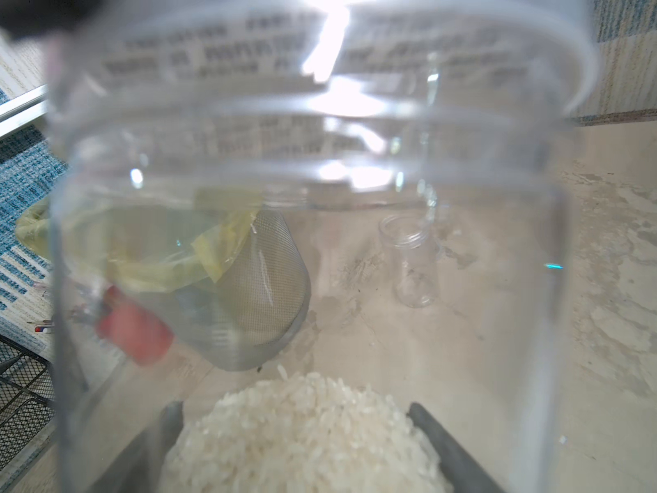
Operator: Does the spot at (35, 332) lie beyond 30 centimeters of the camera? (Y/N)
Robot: Y.
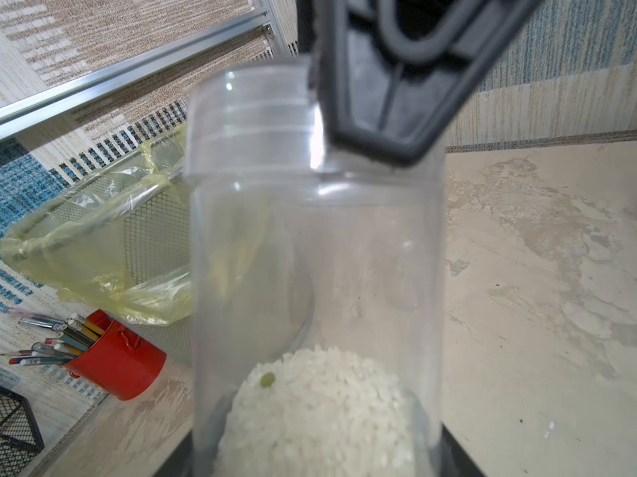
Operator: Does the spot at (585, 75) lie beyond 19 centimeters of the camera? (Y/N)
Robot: Y.
